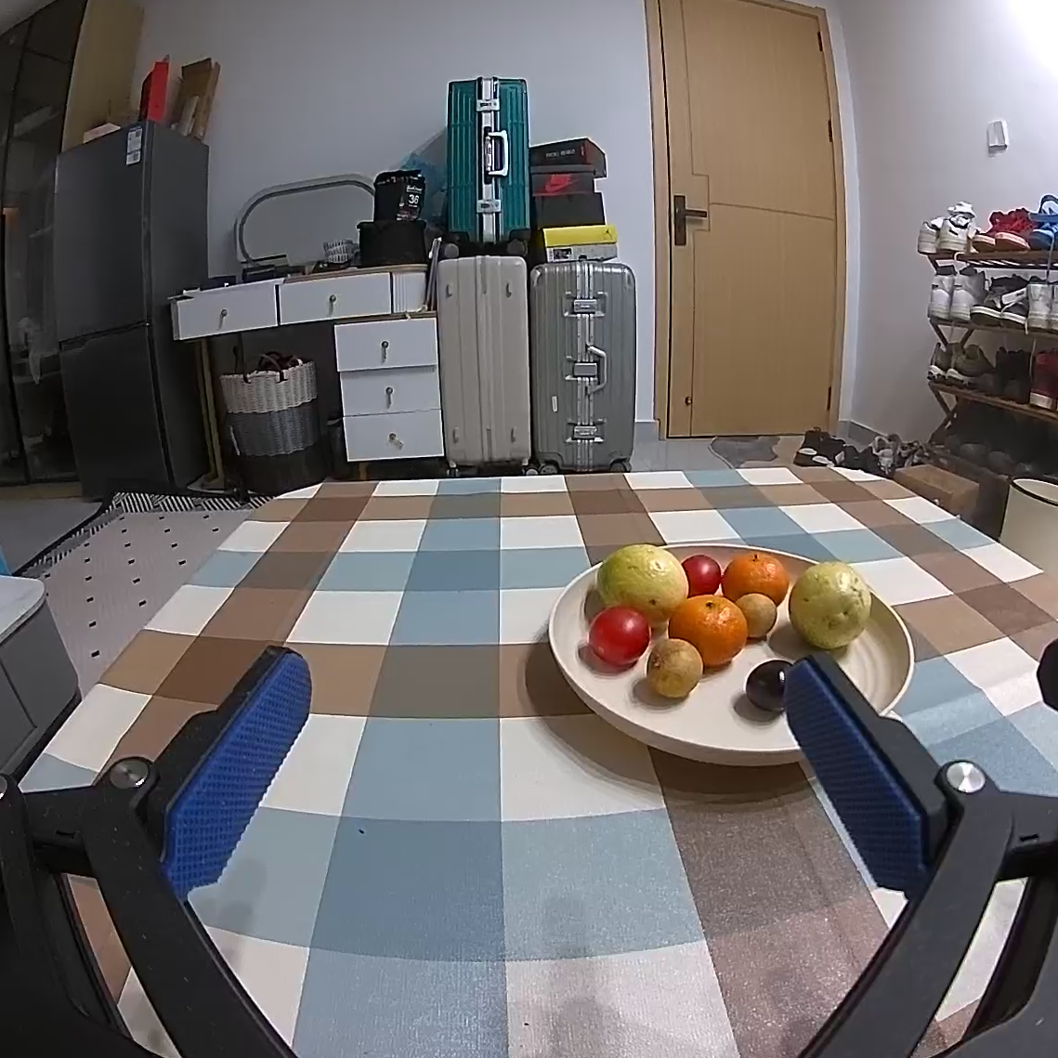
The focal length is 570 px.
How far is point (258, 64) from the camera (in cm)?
199.8
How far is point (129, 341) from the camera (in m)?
1.845
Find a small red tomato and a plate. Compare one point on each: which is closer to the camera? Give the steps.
Small red tomato: pixel (621, 632), depth ≈ 32.2 cm
Plate: pixel (714, 724), depth ≈ 27.7 cm
Comparison: 27.7 < 32.2
Closer to the camera: plate
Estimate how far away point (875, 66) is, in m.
2.031
